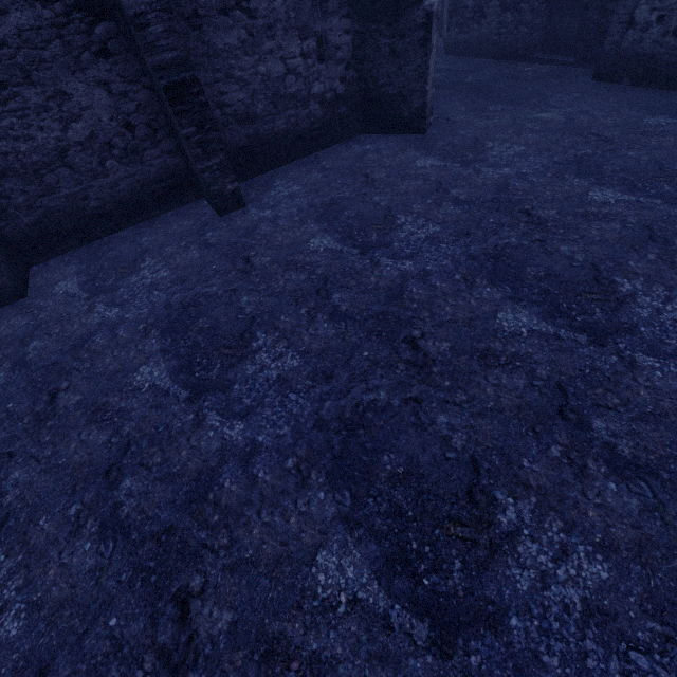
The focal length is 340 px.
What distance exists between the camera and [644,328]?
380 centimetres

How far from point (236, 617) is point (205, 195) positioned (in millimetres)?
7164

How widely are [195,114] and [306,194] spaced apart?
7.69ft

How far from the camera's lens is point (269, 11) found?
635cm

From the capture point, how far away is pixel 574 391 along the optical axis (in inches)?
135

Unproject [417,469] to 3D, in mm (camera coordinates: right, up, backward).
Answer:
(739, -1226, -3176)

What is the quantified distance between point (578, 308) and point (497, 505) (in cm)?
267

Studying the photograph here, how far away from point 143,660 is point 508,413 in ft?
12.1

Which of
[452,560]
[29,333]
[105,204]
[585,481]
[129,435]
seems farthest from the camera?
[105,204]

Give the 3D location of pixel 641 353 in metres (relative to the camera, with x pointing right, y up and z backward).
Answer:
(3.23, -0.16, -3.60)

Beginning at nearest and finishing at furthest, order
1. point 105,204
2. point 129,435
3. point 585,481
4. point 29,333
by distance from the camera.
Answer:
point 585,481, point 129,435, point 29,333, point 105,204

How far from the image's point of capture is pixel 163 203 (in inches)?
289

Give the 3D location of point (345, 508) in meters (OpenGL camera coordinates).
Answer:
(0.06, -1.53, -3.05)

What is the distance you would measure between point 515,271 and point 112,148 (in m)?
7.38

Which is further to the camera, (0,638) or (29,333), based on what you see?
(29,333)

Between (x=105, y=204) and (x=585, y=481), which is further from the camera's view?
(x=105, y=204)

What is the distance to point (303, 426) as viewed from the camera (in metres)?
3.63

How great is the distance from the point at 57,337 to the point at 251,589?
4827 mm

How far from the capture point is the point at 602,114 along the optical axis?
746 cm

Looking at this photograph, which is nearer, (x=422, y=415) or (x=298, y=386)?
(x=422, y=415)

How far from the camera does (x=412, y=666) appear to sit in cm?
233

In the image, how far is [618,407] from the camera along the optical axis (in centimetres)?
327

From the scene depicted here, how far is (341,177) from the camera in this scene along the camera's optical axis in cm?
736
